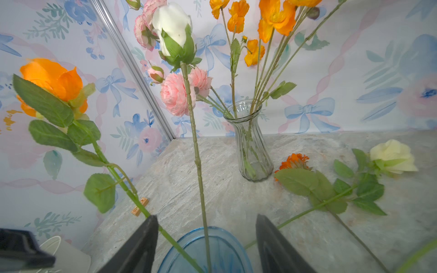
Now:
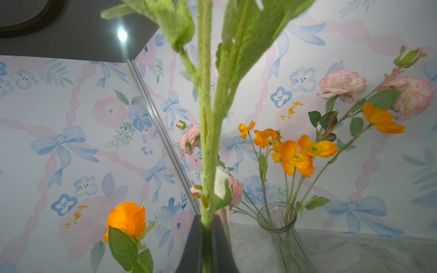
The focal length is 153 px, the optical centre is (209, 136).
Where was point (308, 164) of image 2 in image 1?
[288, 20]
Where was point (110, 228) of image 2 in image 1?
[17, 77]
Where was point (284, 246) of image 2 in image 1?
[246, 137]
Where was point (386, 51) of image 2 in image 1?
out of view
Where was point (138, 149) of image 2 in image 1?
[82, 50]
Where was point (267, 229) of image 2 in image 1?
[231, 119]
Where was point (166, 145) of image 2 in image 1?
[120, 51]
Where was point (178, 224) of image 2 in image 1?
[146, 139]
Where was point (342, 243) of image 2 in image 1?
[292, 139]
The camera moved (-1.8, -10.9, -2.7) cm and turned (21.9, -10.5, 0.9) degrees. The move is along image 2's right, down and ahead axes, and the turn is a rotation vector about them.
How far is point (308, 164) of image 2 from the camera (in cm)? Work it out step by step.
In image 1: (288, 20)
Lens distortion: small, but non-square pixels can throw off triangulation
Estimated depth ≈ 25.7 cm
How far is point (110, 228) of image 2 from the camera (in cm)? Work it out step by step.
In image 1: (17, 77)
Lens distortion: small, but non-square pixels can throw off triangulation
Estimated depth ≈ 22.1 cm
